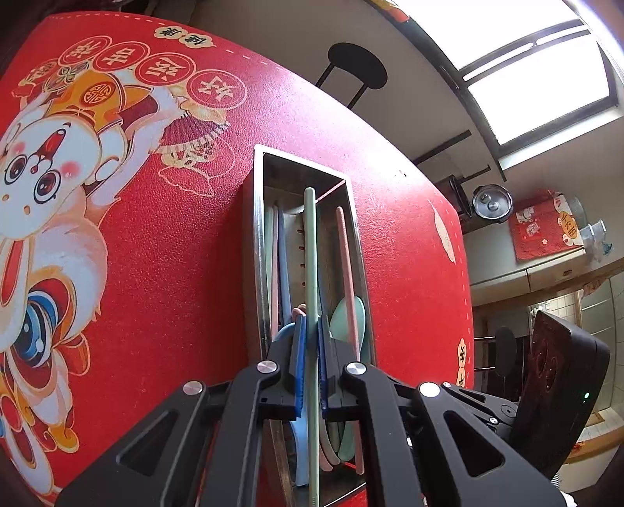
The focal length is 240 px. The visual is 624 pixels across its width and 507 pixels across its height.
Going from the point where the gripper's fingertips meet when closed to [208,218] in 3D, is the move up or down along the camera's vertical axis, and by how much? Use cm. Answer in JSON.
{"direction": "up", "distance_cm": 6.6}

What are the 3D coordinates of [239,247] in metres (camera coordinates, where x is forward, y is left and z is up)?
(0.177, 0.054, 0.010)

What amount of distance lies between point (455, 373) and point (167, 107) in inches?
22.14

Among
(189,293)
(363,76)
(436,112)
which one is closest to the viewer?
(189,293)

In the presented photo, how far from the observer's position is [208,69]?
0.660 ft

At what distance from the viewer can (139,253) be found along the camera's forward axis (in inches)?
5.14

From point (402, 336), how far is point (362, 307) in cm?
12.8

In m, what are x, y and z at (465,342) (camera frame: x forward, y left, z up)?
(0.396, -0.317, -0.169)

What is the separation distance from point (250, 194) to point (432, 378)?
1.117 feet

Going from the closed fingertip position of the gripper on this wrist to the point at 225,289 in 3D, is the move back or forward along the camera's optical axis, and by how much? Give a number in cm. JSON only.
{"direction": "forward", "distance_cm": 3.1}

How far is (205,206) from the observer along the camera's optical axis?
16.9 centimetres

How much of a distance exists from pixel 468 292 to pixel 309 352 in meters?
0.502

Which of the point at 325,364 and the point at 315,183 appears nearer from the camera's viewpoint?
the point at 325,364

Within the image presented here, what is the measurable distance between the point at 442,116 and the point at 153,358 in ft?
4.510

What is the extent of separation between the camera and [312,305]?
5.13 inches

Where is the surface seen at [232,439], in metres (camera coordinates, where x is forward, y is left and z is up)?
(0.047, 0.020, -0.046)

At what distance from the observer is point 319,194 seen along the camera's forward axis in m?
0.230

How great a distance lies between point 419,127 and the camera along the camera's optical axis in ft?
3.394

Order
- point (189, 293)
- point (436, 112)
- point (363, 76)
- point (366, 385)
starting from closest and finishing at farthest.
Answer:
point (366, 385), point (189, 293), point (363, 76), point (436, 112)

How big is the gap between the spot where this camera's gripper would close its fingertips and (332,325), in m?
0.055

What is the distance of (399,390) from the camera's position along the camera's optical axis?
0.075 meters

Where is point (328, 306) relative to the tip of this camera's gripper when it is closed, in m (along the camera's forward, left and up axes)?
(0.076, -0.016, -0.006)

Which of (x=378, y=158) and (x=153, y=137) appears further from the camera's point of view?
(x=378, y=158)

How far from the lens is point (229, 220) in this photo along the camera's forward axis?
0.584 feet

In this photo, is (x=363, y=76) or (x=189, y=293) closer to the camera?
(x=189, y=293)

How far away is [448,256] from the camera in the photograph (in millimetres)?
430

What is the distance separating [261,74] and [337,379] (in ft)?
1.159
